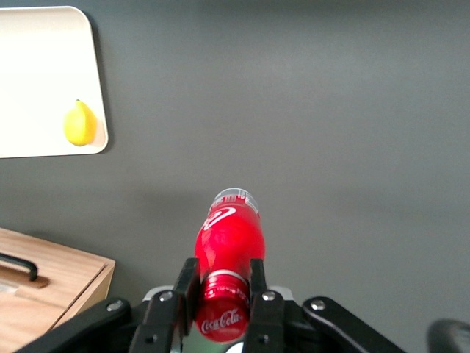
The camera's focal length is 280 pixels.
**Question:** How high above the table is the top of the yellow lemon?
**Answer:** About 4.5 cm.

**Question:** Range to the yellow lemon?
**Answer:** About 51.5 cm.

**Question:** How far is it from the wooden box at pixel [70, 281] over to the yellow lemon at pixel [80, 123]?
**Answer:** About 30.1 cm.

